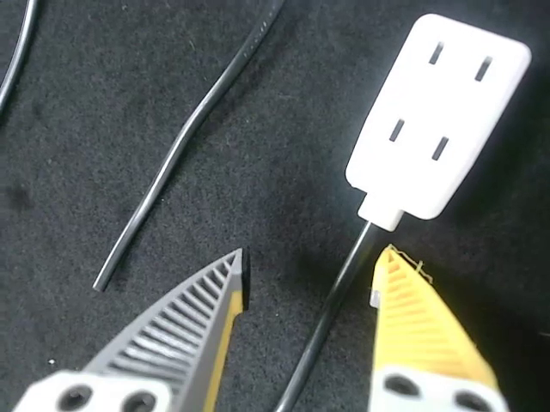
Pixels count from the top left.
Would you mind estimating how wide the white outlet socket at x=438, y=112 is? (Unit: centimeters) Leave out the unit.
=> 3.0
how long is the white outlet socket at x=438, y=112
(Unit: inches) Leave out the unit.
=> 1.9
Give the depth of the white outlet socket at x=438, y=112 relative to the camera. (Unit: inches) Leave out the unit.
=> 4.1
